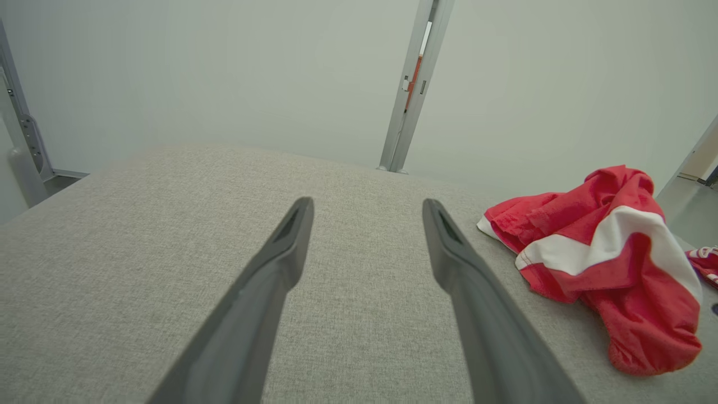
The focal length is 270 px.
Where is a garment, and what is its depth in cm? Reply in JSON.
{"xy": [589, 237], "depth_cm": 25.2}
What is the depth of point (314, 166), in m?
0.443
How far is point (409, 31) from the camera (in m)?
0.658
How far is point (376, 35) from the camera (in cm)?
65.9
